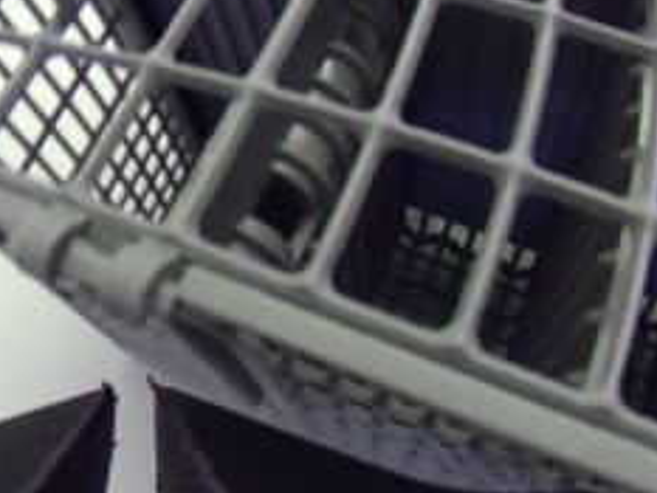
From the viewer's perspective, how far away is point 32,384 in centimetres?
18.2

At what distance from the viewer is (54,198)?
2.55 inches

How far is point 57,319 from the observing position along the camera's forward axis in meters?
0.190

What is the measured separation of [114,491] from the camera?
0.166m

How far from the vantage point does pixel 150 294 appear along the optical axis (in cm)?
6.0

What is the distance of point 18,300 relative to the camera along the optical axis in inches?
7.65
